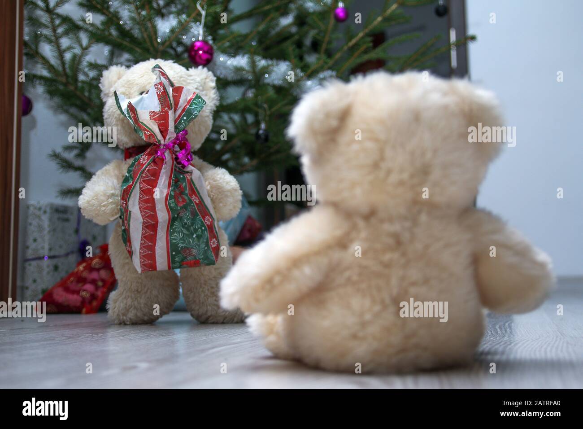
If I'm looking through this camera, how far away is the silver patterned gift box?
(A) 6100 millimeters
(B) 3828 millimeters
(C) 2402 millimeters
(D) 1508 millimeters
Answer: D
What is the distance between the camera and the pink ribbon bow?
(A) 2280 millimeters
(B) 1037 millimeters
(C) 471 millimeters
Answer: B
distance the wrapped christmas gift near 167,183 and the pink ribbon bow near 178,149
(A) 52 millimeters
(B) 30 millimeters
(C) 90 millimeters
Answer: A
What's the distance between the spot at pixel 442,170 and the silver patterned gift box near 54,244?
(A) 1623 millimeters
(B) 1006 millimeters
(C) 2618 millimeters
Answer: B
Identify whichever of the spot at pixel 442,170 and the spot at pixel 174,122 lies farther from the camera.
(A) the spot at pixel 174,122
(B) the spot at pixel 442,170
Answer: A
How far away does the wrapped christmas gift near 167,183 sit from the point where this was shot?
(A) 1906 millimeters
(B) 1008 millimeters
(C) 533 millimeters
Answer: B
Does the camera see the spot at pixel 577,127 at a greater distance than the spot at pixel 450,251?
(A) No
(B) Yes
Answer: B
